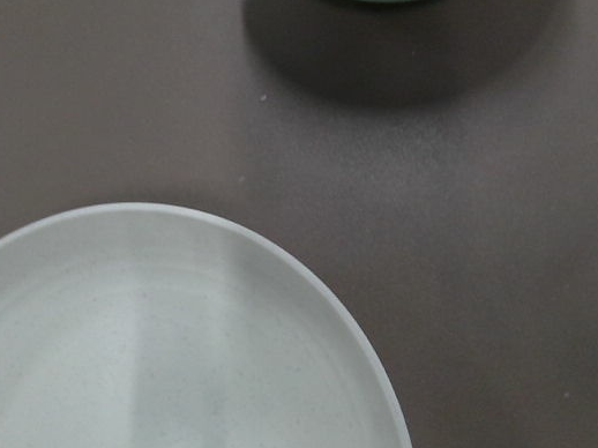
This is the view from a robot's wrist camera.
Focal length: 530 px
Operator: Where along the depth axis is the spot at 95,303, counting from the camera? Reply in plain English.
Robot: Approximately 21.0 cm.
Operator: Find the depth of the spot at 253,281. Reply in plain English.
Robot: Maybe 19.4 cm.
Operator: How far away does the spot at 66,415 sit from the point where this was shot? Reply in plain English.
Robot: That's 20.2 cm.
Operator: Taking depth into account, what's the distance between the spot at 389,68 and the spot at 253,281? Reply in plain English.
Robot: The distance is about 10.3 cm.
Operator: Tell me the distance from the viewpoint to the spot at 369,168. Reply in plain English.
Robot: It's about 21.0 cm away.
